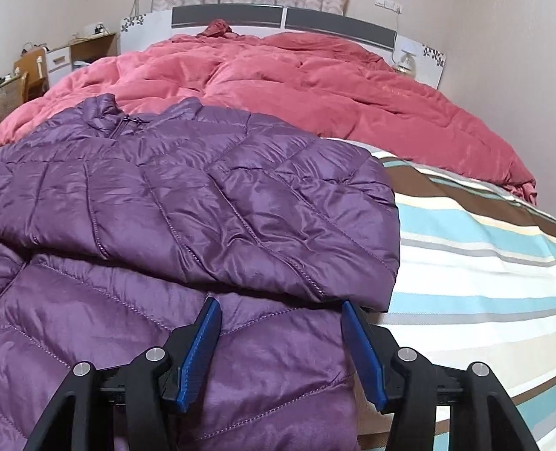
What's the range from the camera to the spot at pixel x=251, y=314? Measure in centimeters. approximately 11.3 cm
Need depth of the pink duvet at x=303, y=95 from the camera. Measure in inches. approximately 19.4 in
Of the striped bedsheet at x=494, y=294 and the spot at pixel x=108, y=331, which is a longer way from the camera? the striped bedsheet at x=494, y=294
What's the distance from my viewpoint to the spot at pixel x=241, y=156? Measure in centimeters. approximately 18.7 cm
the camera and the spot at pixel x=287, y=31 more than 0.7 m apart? yes
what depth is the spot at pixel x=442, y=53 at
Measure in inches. approximately 64.0 in
